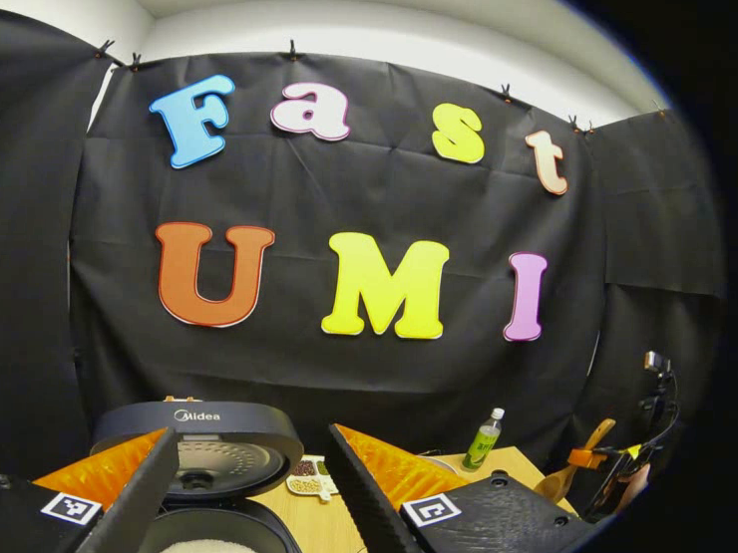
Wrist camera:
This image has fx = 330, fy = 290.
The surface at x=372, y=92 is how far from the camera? 82.3 cm
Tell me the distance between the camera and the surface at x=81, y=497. 4.2 cm
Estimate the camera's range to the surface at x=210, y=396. 69.1 cm
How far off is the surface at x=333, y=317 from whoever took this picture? 78.7 cm
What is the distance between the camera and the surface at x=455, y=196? 86.5 cm
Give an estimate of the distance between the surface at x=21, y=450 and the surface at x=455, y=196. 143.3 cm
